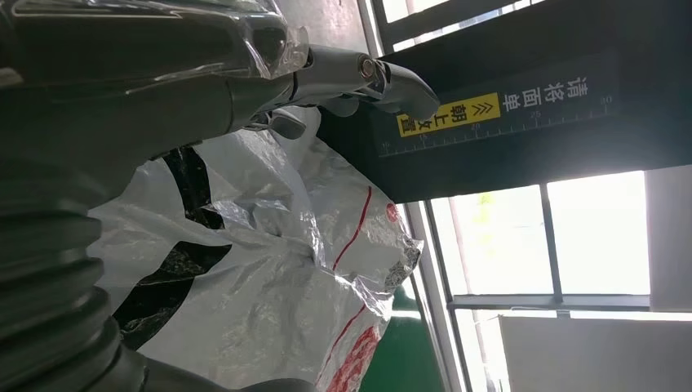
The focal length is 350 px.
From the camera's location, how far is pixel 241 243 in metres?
0.163

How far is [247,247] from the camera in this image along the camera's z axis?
16.6cm
